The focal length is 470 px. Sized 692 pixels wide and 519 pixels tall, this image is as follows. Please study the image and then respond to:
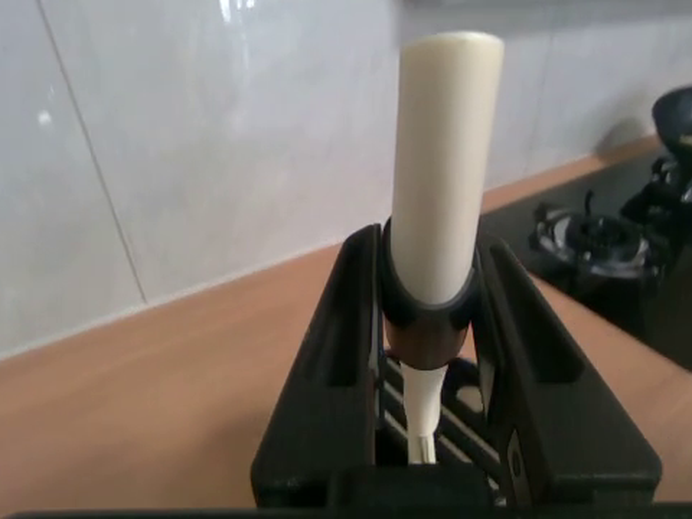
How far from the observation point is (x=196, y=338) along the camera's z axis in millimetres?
632

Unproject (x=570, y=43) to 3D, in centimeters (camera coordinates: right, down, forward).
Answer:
(39.6, -38.1, 80.0)

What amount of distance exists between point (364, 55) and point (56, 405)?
599 millimetres

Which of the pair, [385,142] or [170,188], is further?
[385,142]

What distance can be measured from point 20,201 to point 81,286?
13.5cm

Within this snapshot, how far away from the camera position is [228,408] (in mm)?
530

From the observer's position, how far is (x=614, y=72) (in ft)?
2.99

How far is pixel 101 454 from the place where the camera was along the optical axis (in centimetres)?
48.6

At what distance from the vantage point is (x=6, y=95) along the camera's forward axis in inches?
20.11

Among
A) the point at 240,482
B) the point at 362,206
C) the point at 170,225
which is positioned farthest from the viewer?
the point at 362,206

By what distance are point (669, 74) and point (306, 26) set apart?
2.977 feet

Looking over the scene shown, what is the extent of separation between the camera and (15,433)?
0.51 meters

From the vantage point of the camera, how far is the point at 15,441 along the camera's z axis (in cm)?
50.1

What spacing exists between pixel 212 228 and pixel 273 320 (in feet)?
0.55

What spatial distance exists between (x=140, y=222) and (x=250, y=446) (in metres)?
0.34

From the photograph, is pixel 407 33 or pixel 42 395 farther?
pixel 407 33

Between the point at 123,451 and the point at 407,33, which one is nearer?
the point at 123,451

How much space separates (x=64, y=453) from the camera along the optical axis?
19.20 inches

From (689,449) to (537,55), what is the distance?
63.8cm

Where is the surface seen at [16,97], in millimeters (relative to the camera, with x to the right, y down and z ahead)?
(-337, -166, 515)

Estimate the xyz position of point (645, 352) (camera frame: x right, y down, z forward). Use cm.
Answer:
(35.1, 10.9, 51.9)

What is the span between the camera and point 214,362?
1.940ft

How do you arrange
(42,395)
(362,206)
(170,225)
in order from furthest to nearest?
1. (362,206)
2. (170,225)
3. (42,395)
